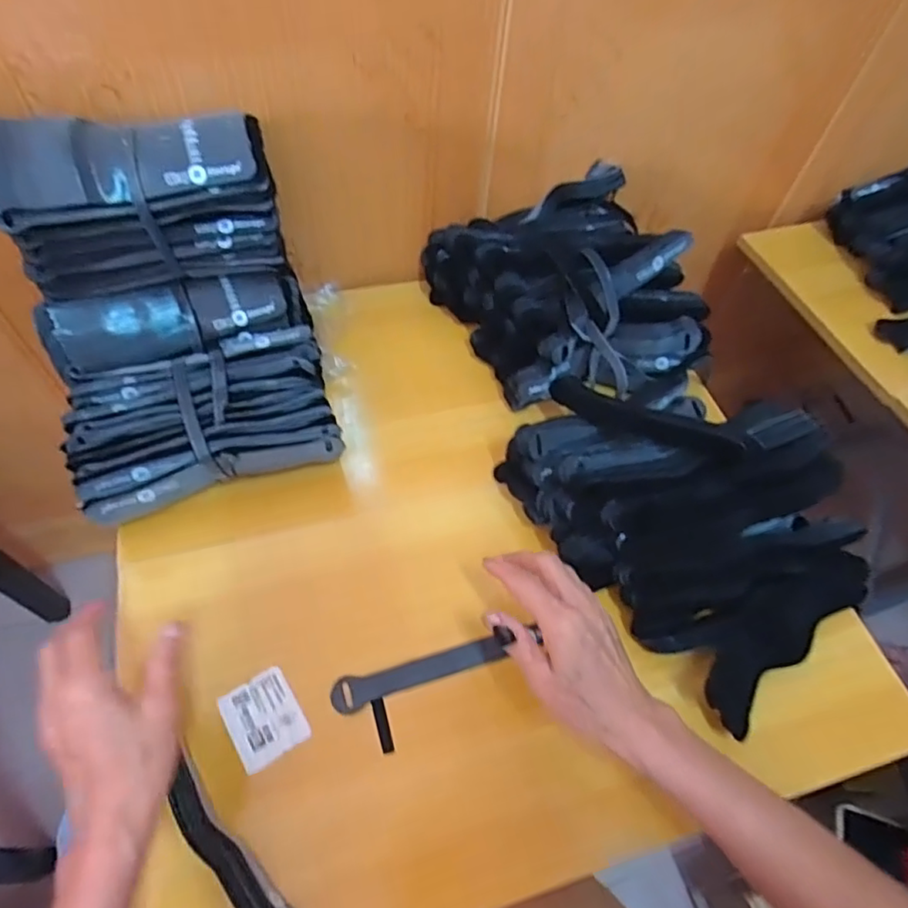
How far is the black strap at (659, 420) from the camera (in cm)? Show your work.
Endpoints: (550, 390), (745, 453)
Real size ≈ 17.5 cm
Size in the image = √((745 - 550)² + (453 - 390)²) = 205 px
Focal length ≈ 580 px
Depth = focal length · real size / size in the image = 580 · 17.5 / 205 = 49.5 cm
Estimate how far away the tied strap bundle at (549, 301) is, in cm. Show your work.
Endpoints: (470, 339), (691, 245)
Real size ≈ 25.3 cm
Size in the image = √((691 - 470)² + (339 - 245)²) = 240 px
Depth = focal length · real size / size in the image = 580 · 25.3 / 240 = 61.1 cm
